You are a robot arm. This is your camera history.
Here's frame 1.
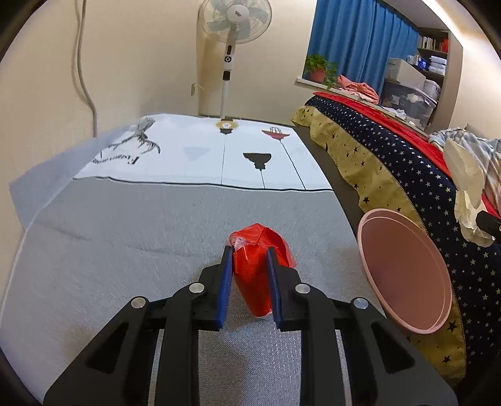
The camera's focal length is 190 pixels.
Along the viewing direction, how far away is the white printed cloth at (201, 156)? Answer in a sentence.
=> The camera sees the white printed cloth at (201, 156) at a depth of 346 millimeters.
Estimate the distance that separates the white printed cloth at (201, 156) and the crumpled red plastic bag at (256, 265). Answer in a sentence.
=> Measured point to point, the white printed cloth at (201, 156) and the crumpled red plastic bag at (256, 265) are 285 millimeters apart.
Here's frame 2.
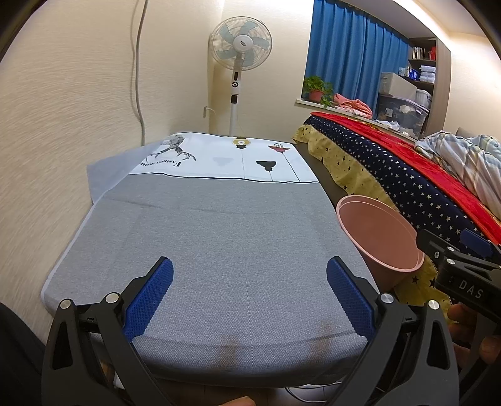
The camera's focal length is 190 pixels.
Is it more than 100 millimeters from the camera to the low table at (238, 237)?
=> yes
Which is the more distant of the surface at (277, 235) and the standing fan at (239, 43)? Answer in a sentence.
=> In this photo, of the surface at (277, 235) and the standing fan at (239, 43), the more distant one is the standing fan at (239, 43).
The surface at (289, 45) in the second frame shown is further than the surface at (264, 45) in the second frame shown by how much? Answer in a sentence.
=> The distance from the camera to the surface at (289, 45) in the second frame shown exceeds that to the surface at (264, 45) in the second frame shown by 192 millimeters.
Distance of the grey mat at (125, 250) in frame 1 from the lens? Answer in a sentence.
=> The estimated depth of the grey mat at (125, 250) in frame 1 from the camera is 172 millimeters.
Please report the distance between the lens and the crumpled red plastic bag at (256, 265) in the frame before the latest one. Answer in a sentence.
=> The photo places the crumpled red plastic bag at (256, 265) in the frame before the latest one at a depth of 110 millimeters.
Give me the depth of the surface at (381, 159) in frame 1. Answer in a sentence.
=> The estimated depth of the surface at (381, 159) in frame 1 from the camera is 431 millimeters.
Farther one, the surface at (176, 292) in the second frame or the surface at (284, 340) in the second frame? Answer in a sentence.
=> Comparing the surface at (176, 292) in the second frame with the surface at (284, 340) in the second frame, the object at greater depth is the surface at (176, 292) in the second frame.
